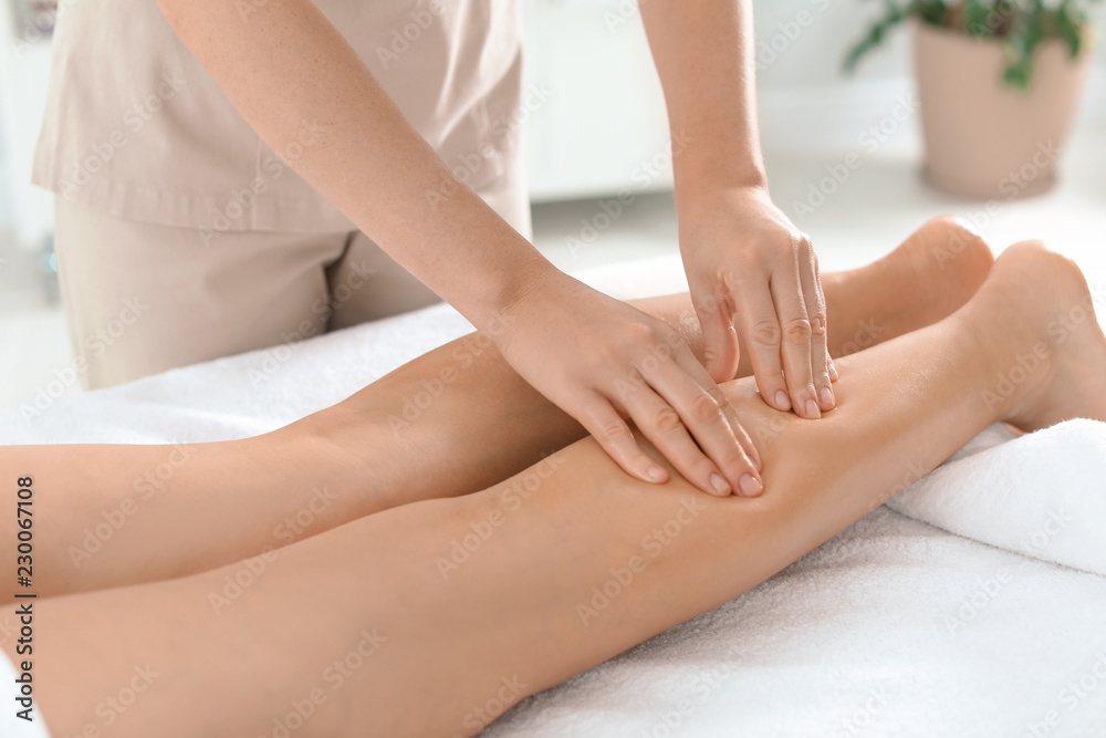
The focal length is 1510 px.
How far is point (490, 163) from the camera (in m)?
1.31
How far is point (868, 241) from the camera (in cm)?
235.1
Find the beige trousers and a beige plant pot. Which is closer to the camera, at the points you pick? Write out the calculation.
Beige trousers: pixel (210, 290), depth ~ 123.1 cm
Beige plant pot: pixel (992, 114), depth ~ 241.1 cm
Depths: 123.1 < 241.1
Closer: beige trousers
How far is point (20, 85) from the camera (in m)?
2.06
